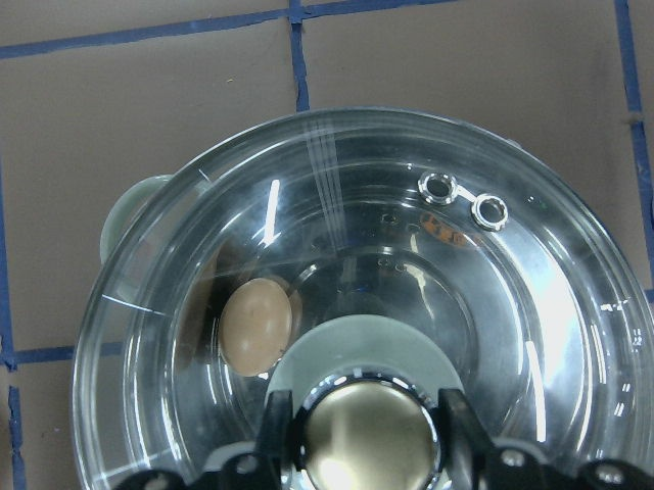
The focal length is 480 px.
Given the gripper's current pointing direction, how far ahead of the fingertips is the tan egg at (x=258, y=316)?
Roughly 10.8 cm.
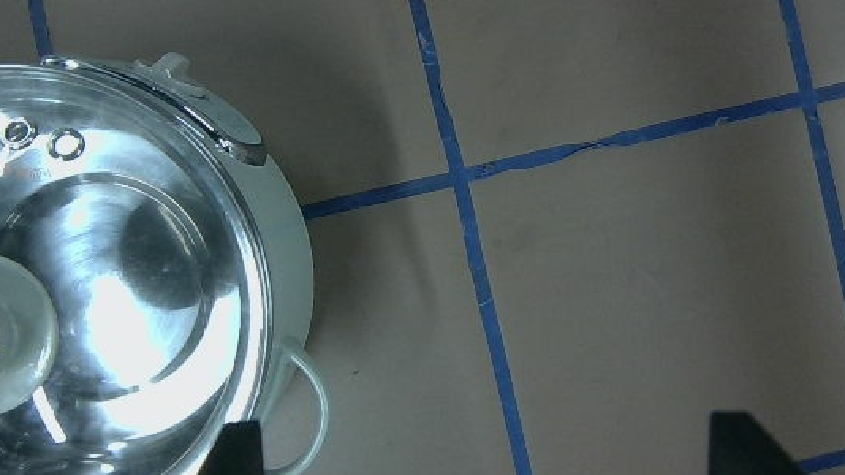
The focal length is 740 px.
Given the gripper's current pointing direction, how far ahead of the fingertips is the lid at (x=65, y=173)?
Roughly 24.3 cm.
